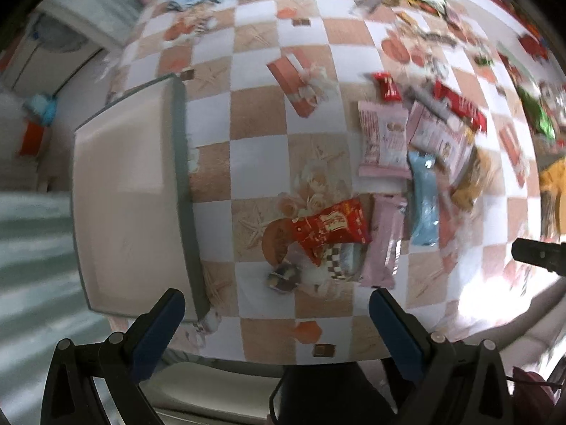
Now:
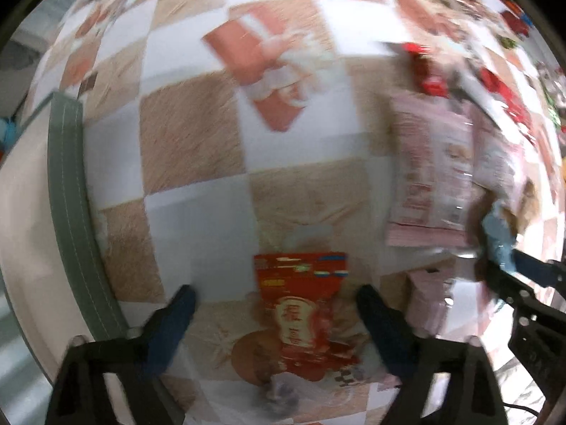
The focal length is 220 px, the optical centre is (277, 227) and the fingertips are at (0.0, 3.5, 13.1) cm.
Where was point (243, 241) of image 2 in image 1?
[281, 165]
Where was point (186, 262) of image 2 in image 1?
[246, 173]
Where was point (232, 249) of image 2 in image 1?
[272, 167]
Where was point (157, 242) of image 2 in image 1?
[233, 164]
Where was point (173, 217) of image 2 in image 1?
[245, 151]
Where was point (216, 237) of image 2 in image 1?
[265, 161]
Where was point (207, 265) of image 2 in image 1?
[257, 175]
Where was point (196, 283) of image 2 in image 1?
[249, 185]
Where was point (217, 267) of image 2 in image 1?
[262, 176]
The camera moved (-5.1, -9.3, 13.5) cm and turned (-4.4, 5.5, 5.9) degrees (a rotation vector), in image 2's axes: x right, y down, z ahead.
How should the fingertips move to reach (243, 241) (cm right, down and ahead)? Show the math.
Same point in image 1: (281, 165)
Lens distortion: small
Without the rotation = (281, 165) rotated by (4.4, -5.5, -5.9) degrees = (252, 147)
Disparity in y = 147 - 241 = -94 px
Pixels from centre = 147 - 227 = -80 px
Depth = (focal length * move down - pixels from centre * move ahead) / disparity = (220 * (-9.3) - (-80) * 13.5) / (-94) = (-2046 - (-1080)) / (-94) = -966 / (-94) = 10.3 cm
Right of the camera = (x - centre x) * depth / focal length = (243 - 277) * 10.3 / 220 = -1.6 cm
Down from the camera = (y - centre y) * depth / focal length = (241 - 227) * 10.3 / 220 = 0.7 cm
From the fingertips = (right, down, depth) - fingertips = (-1.6, 0.7, 10.3) - (0.0, 3.5, 13.1) = (-1.6, -2.8, -2.8) cm
Between the fingers? no
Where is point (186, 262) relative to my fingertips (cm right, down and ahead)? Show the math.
Same point in image 1: (246, 173)
Lens distortion: too large to triangulate
Depth by eye: about 11.5 cm
Right of the camera: about -5.1 cm
Down from the camera: about 1.9 cm
From the fingertips = (right, down, depth) - fingertips = (-5.1, 1.9, 11.5) - (0.0, 3.5, 13.1) = (-5.1, -1.6, -1.6) cm
Between the fingers? no
